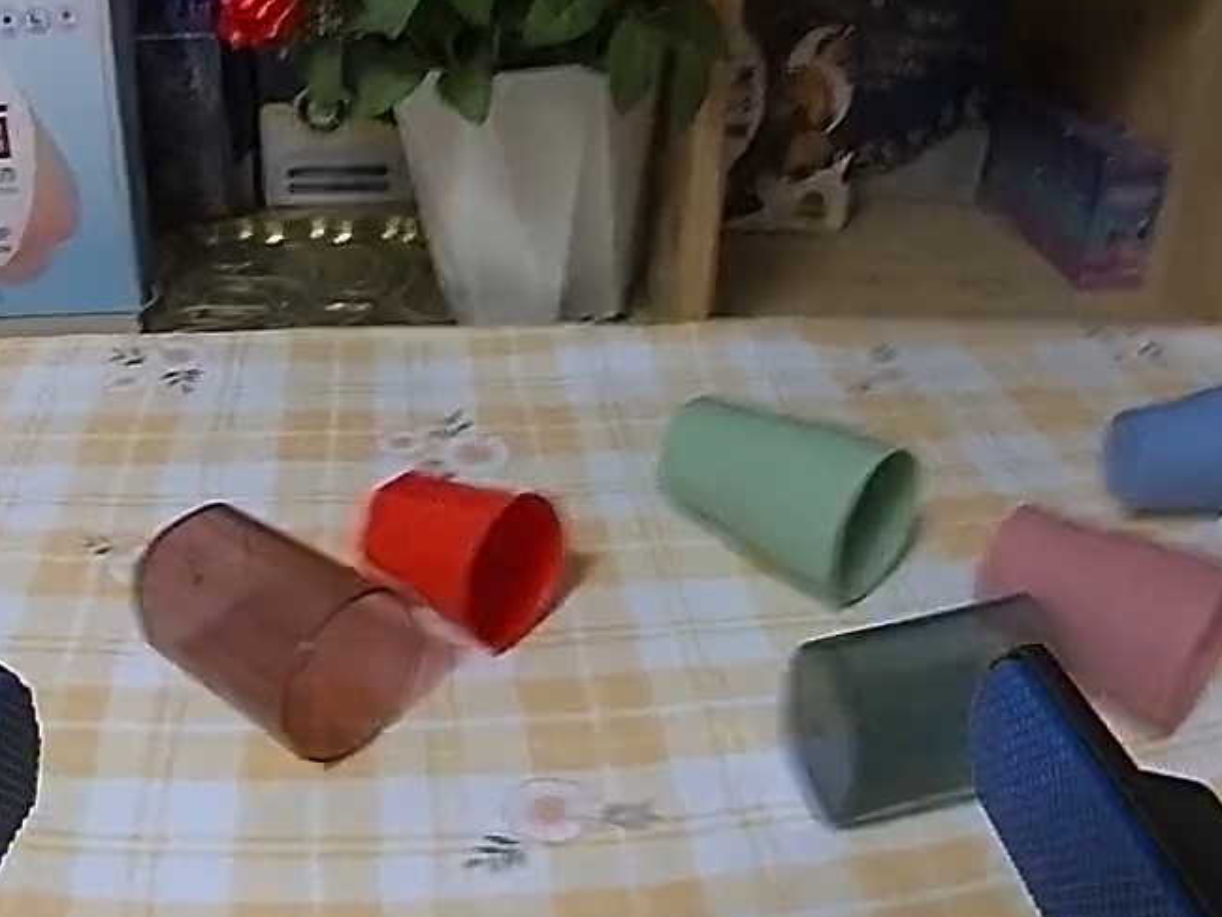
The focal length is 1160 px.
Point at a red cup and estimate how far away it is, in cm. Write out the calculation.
Location: (479, 558)
Edge pixels: (389, 482), (554, 600)
Apparent size = sqrt((554 - 389)^2 + (600 - 482)^2) = 203 px
Actual size ≈ 8.5 cm
Distance = focal length * actual size / apparent size = 1160 * 8.5 / 203 = 48.6 cm
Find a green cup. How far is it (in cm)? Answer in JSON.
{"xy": [823, 507], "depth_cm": 45.6}
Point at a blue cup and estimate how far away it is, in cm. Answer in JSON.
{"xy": [1211, 447], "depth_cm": 50.8}
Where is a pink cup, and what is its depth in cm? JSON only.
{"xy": [1138, 609], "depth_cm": 38.9}
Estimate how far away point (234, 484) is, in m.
0.556
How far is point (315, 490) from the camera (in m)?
0.554
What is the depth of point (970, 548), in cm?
51.7
